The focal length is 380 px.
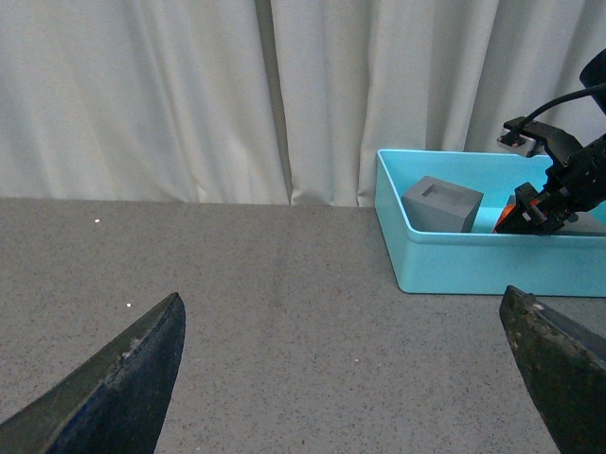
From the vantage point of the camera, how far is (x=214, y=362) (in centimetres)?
39.5

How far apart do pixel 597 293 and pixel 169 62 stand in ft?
2.173

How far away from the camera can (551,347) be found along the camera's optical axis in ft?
0.266

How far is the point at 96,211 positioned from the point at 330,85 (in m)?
0.437

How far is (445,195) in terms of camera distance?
53.9cm

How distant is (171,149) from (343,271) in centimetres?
34.5

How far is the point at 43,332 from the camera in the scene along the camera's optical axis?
0.421 meters

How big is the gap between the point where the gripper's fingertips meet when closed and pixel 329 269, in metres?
0.427

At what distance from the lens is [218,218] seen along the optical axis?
2.055 ft

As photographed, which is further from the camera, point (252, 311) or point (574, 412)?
point (252, 311)

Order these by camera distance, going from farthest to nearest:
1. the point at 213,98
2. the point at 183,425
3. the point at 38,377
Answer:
the point at 213,98 > the point at 38,377 > the point at 183,425

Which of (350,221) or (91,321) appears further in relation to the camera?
(350,221)

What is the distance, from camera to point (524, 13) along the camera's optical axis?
0.529 metres

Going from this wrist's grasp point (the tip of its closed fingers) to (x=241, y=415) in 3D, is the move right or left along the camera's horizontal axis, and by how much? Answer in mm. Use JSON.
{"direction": "left", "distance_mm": 66}

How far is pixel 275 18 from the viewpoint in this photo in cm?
49.1

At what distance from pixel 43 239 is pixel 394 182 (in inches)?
22.09

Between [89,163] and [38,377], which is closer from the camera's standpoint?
[38,377]

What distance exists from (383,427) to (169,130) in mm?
517

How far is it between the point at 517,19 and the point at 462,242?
0.357 m

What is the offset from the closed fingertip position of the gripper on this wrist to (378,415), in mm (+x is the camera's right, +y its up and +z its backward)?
(61, -153, -249)

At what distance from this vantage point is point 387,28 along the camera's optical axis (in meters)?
0.499

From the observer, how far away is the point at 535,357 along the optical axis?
0.283 ft

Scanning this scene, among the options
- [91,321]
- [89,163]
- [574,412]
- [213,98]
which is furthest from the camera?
[89,163]

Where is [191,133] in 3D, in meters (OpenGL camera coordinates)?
(-0.175, 0.157, -0.596)

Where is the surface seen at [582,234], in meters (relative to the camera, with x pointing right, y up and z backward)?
(0.352, -0.001, -0.469)

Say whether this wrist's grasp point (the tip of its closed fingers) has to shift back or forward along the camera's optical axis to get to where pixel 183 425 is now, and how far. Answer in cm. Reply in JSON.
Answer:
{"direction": "forward", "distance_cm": 23.8}

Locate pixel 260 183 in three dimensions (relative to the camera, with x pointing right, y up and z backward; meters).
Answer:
(-0.071, 0.084, -0.648)
